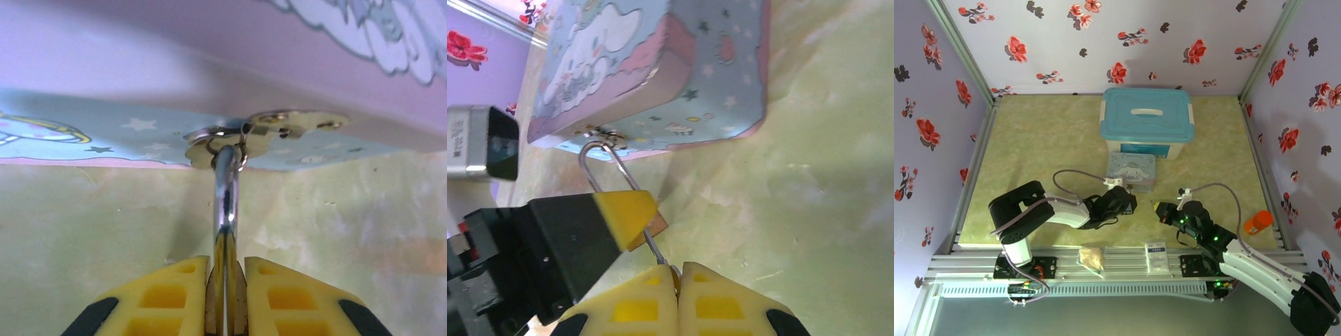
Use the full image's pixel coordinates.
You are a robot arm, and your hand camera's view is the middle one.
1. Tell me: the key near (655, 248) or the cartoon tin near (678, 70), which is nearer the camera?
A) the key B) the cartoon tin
B) the cartoon tin
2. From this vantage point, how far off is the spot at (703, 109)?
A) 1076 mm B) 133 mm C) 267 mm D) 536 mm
B) 133 mm
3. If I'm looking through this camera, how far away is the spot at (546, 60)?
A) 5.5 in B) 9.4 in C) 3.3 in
B) 9.4 in
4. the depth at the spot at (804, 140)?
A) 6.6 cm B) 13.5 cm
B) 13.5 cm
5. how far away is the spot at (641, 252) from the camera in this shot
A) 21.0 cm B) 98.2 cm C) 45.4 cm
A) 21.0 cm
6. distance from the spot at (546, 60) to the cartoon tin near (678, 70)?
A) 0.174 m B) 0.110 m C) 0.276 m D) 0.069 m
A) 0.174 m
